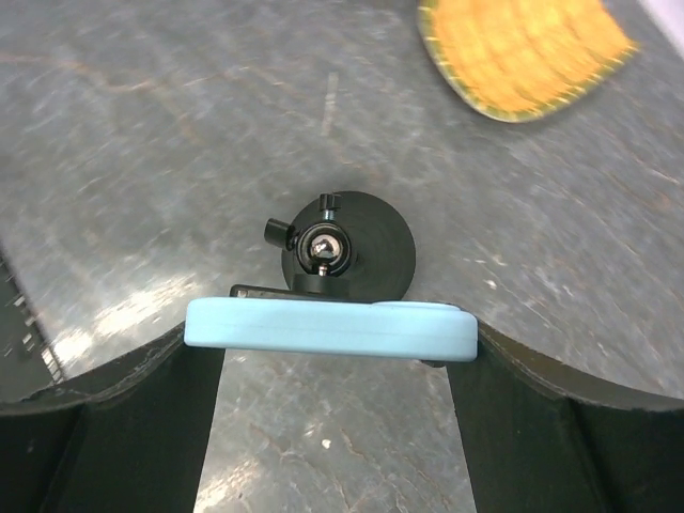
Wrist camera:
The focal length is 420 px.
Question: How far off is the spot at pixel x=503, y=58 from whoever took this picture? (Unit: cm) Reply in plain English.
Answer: Measured from the camera, the spot at pixel x=503, y=58 is 43.3cm away.

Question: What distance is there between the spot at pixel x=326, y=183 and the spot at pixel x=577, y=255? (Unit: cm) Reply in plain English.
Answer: A string stretched from the spot at pixel x=326, y=183 to the spot at pixel x=577, y=255 would measure 25.3cm.

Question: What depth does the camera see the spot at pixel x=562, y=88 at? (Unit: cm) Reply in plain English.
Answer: In this image, the depth of the spot at pixel x=562, y=88 is roughly 41.1cm.

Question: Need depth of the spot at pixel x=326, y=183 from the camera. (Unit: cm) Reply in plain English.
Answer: Along the camera's viewing axis, the spot at pixel x=326, y=183 is 38.9cm out.

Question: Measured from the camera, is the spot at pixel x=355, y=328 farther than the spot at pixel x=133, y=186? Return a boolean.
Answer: false

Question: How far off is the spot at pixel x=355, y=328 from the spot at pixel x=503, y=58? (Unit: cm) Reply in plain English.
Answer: The distance from the spot at pixel x=503, y=58 to the spot at pixel x=355, y=328 is 43.2cm.

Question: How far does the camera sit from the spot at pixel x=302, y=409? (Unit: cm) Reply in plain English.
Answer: The distance between the lens and the spot at pixel x=302, y=409 is 34.5cm.

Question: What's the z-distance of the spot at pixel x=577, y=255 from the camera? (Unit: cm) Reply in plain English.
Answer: The spot at pixel x=577, y=255 is at a depth of 40.4cm.

